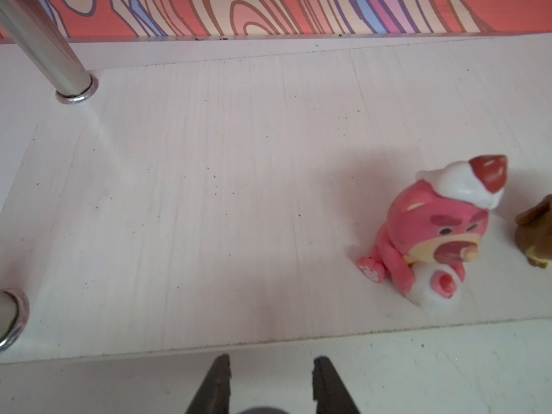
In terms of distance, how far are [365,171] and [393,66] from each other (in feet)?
0.324

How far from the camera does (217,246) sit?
0.154 metres

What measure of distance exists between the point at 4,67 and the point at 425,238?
475 mm

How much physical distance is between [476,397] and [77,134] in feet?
0.999

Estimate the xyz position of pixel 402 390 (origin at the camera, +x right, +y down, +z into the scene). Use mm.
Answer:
(80, 108, 179)

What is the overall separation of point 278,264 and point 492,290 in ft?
0.349

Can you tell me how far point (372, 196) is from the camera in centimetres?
16.8

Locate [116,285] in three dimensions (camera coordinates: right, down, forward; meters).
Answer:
(-0.082, 0.038, 0.144)

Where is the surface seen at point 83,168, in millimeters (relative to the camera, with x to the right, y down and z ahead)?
(-124, -23, 180)

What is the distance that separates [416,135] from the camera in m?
0.190

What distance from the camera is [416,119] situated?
7.74 inches

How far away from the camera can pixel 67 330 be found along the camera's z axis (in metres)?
0.135

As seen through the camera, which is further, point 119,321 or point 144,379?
point 144,379

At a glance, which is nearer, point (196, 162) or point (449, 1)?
point (196, 162)

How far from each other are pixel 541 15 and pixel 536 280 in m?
0.390

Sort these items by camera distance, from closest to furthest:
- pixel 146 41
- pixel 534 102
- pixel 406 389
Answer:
pixel 406 389 → pixel 534 102 → pixel 146 41

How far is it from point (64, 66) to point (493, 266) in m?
0.286

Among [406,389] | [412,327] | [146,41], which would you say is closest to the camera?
[412,327]

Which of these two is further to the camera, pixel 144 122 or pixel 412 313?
pixel 144 122

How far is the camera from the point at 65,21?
372mm

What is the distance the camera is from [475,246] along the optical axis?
0.107 meters

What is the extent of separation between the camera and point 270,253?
152 millimetres

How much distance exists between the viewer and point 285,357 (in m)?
0.188
